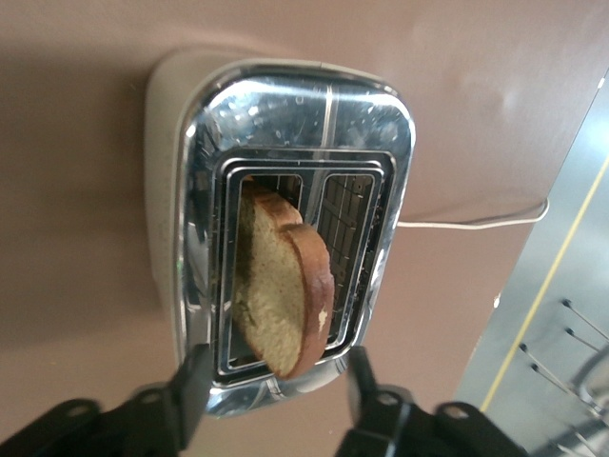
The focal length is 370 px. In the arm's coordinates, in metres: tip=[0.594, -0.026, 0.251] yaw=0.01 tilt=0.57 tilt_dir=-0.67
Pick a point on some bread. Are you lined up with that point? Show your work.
Bread: pixel (282, 286)
Where the gripper would land: (233, 280)
Offset right in the image ≈ 0.021 m
Offset up in the image ≈ 0.007 m
Image right, in the arm's axes = (cos(yaw), sin(yaw)) = (cos(0.01), sin(0.01)) = (1.000, 0.010)
Image up, in the arm's axes = (-sin(yaw), cos(yaw)) = (-0.010, 1.000)
Move = offset right × image right + offset up × image up = 0.021 × (1.000, 0.010) + 0.007 × (-0.010, 1.000) = (0.021, 0.007) m
New position = tip + move = (0.594, -0.026) + (0.021, 0.007) = (0.615, -0.019) m
Distance to move = √(0.021² + 0.007²) = 0.022 m
Lined up (within 0.02 m)? 0.022 ≥ 0.02, so no
